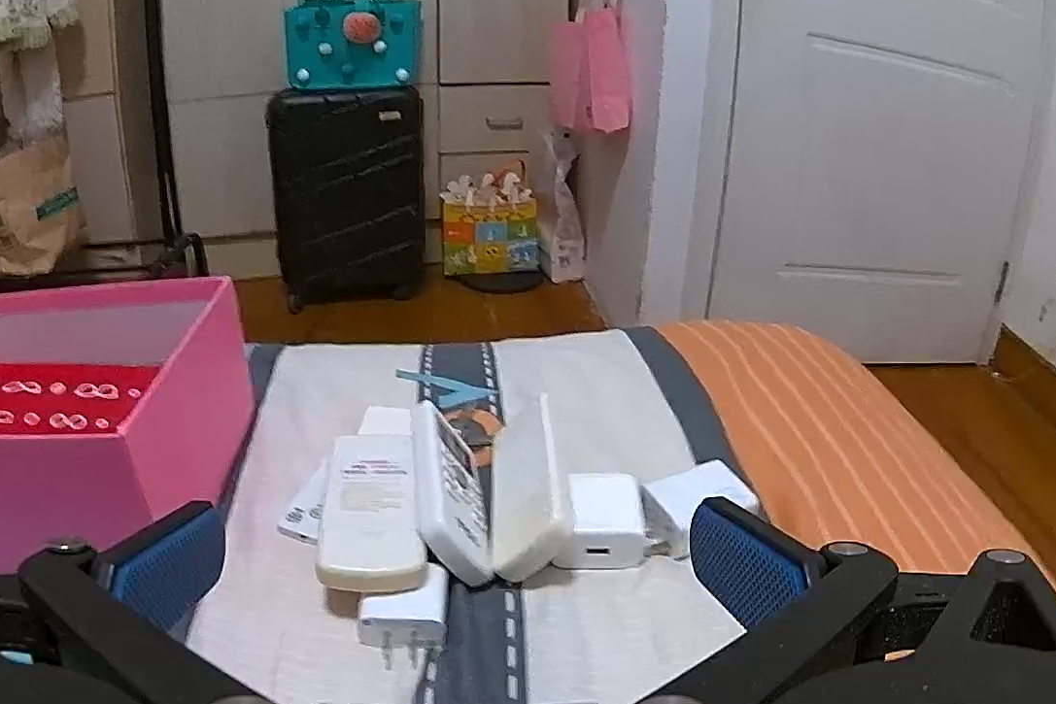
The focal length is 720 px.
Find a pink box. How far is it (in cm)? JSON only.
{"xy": [14, 495], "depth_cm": 30.4}
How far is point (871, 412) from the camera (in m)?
0.502
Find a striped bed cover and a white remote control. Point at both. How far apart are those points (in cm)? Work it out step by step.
Striped bed cover: at (834, 456), depth ≈ 43.7 cm
White remote control: at (369, 544), depth ≈ 34.2 cm
Offset across the image ≈ 29.8 cm
Depth offset = 43.7 - 34.2 = 9.5 cm
Straight-line distance = √(offset across the image² + depth offset²) = √(29.8² + 9.5²) = 31.3 cm
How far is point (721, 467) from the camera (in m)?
0.406
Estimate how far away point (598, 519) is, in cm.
37.0
